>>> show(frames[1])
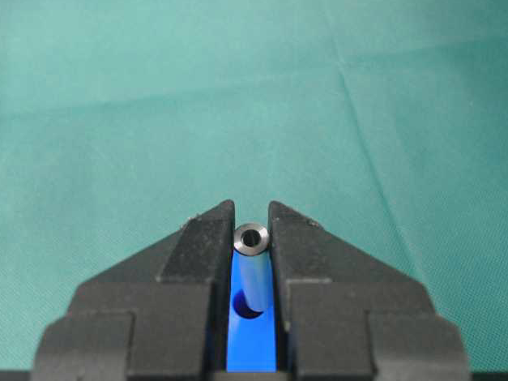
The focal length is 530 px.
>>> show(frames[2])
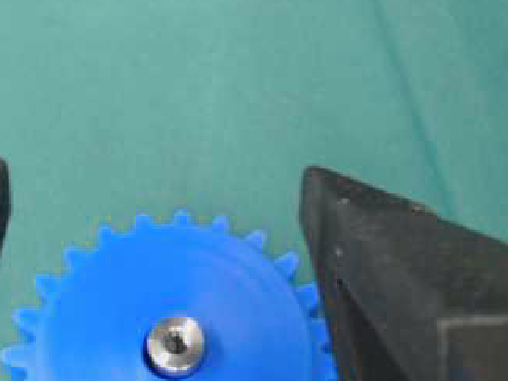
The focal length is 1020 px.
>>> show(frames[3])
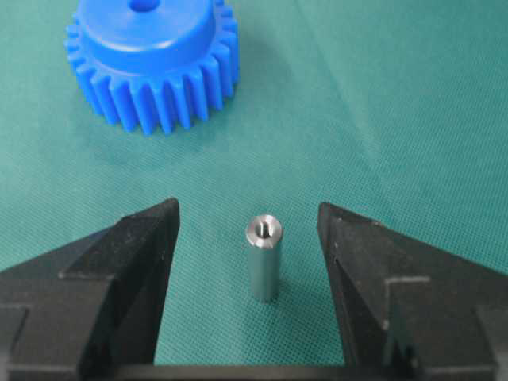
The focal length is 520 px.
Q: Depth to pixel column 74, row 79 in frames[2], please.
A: Depth: 29.8 centimeters.
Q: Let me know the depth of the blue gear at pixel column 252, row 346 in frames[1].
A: The depth is 19.9 centimeters.
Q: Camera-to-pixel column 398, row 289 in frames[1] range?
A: Its depth is about 9.3 centimeters.
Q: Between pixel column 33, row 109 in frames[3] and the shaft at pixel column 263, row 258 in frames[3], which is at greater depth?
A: My answer is pixel column 33, row 109 in frames[3].
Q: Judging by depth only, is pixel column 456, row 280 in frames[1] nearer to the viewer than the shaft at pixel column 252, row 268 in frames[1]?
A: No
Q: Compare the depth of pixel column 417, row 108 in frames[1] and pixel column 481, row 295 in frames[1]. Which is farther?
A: It would be pixel column 417, row 108 in frames[1].
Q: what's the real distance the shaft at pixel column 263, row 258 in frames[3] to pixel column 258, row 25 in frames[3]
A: It comes to 16.0 centimeters.
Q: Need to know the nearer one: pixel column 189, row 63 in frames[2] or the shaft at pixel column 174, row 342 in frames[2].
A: The shaft at pixel column 174, row 342 in frames[2] is closer to the camera.
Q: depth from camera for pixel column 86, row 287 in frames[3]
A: Maybe 9.2 centimeters.
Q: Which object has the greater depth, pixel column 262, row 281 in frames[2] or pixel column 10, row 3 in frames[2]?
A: Pixel column 10, row 3 in frames[2] is further away.
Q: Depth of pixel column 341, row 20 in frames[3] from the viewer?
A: Roughly 27.9 centimeters.
